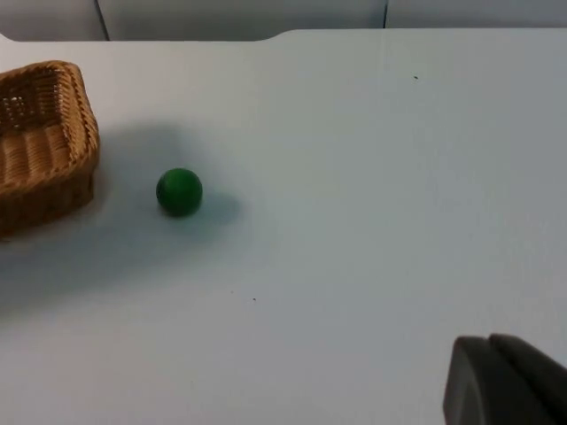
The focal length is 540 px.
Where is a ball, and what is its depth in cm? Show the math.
Pixel: (179, 192)
Opposite edges: (179, 168), (179, 217)
Size in pixels = 217 - 168 = 49 px
Real size ≈ 4.7 cm
Distance = focal length · real size / size in pixels = 540 · 4.7 / 49 = 51.8 cm
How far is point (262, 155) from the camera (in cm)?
58.6
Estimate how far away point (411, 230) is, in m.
0.508
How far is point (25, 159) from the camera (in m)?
0.575
